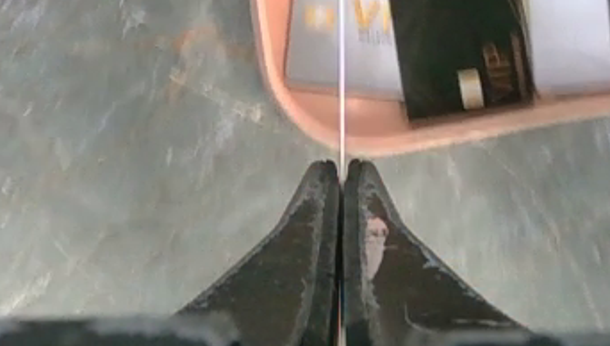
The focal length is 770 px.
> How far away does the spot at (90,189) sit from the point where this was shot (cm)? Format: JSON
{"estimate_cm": 29.2}
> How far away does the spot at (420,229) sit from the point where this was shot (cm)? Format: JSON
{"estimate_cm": 31.4}
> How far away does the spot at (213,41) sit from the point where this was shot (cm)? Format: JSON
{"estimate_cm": 29.4}
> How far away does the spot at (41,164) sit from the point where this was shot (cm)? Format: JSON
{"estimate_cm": 28.9}
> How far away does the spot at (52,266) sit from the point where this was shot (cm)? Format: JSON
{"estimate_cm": 29.3}
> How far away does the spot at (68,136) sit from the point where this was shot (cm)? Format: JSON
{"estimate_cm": 28.9}
